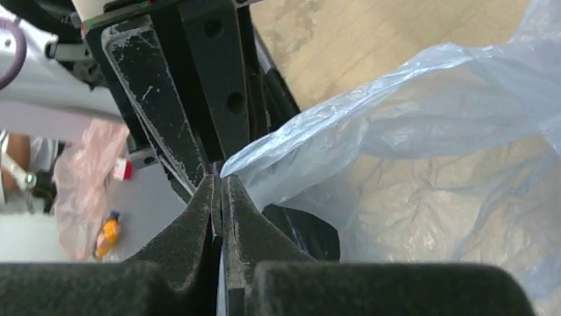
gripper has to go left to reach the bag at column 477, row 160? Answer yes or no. No
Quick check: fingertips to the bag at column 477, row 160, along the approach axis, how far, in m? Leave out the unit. 0.087
